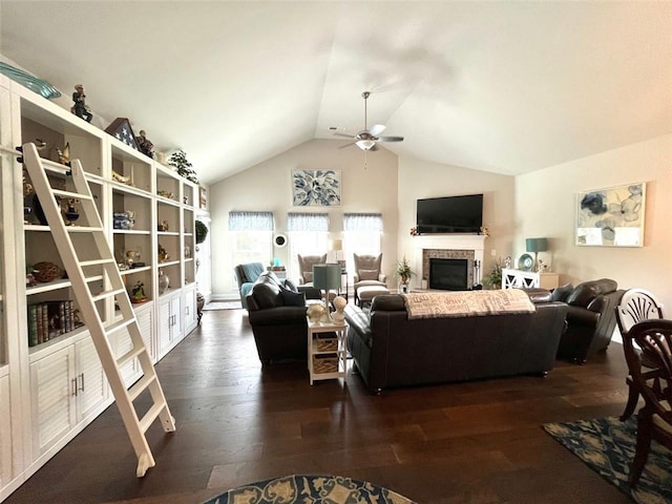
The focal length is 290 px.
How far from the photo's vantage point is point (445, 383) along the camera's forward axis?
2.78 metres

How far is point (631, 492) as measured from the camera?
1579mm

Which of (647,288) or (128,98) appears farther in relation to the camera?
(647,288)

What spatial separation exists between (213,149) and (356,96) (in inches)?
102

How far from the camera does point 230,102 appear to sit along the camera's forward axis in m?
3.74

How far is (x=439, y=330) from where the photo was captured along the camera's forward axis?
8.41 feet

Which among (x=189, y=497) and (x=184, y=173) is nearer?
(x=189, y=497)

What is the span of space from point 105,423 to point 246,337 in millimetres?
2067

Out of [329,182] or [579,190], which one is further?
[329,182]

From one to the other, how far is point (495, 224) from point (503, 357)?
4428mm

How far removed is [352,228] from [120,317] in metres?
5.40

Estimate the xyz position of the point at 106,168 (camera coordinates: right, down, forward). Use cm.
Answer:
(-194, -71, 246)

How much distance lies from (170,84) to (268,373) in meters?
3.13

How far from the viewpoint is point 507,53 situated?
3.22 metres

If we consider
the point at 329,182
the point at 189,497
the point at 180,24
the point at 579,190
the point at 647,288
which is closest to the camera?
the point at 189,497

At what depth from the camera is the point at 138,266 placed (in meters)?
3.14

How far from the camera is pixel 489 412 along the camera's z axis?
2.34 meters

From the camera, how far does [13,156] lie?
1.65 meters

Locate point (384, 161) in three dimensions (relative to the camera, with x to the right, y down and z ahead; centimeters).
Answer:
(125, -232, 743)

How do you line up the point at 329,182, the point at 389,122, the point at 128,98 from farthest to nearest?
the point at 329,182 → the point at 389,122 → the point at 128,98

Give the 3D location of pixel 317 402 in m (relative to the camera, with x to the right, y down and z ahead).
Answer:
(-0.16, 1.28, 2.47)

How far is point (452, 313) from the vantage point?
255 centimetres

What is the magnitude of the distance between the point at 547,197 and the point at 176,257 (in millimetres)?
6410
